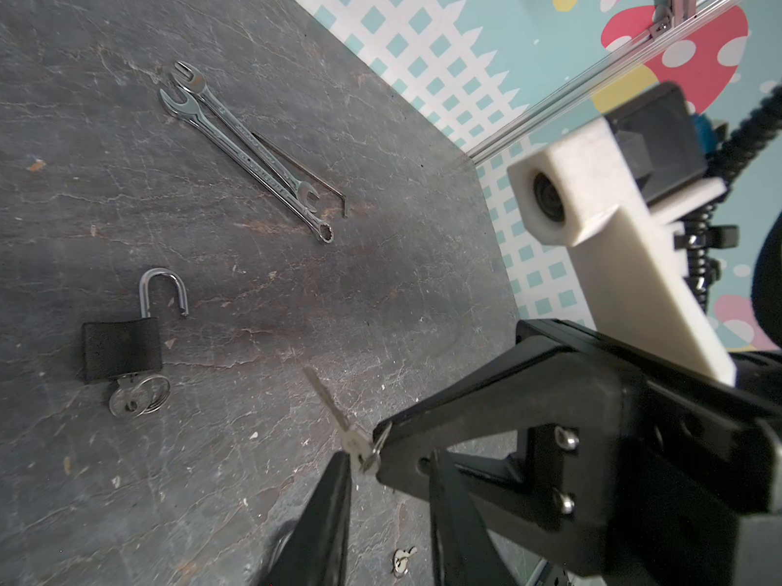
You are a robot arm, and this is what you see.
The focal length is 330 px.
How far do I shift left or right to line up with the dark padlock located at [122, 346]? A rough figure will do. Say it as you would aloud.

left by fourteen centimetres

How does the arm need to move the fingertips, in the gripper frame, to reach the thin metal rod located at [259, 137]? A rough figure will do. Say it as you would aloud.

left by eleven centimetres, then up by six centimetres, then forward by twenty-seven centimetres

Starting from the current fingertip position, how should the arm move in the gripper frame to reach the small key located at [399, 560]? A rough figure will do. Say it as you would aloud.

right by one centimetre, then down by twenty-two centimetres, then forward by eight centimetres

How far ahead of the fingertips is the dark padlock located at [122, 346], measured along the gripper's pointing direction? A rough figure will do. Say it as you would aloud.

eight centimetres

